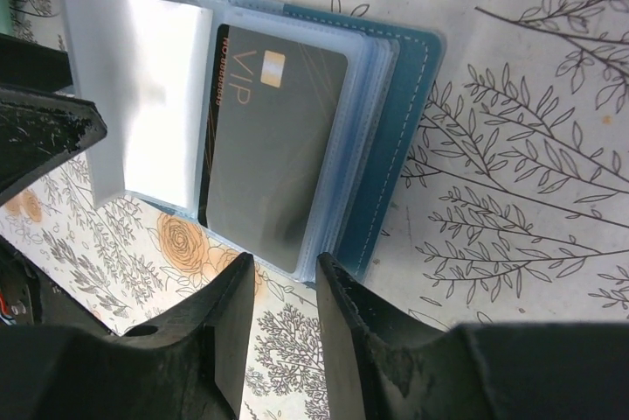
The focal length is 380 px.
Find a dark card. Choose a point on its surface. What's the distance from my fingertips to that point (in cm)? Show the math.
Where the fingertips would meet: pixel (284, 261), depth ≈ 14.9 cm
Dark card: pixel (279, 76), depth ≈ 13.1 cm
Forward = object depth − fingertip depth = 13.1 − 14.9 = -1.8 cm
Right of the fingertips ≈ -0.2 cm
Down from the fingertips ≈ -6.6 cm
Total distance = √(forward² + right² + down²) = √((-1.8)² + (-0.2)² + (-6.6)²) = 6.8 cm
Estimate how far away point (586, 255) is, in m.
0.109
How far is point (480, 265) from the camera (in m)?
0.126
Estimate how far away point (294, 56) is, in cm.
12.6
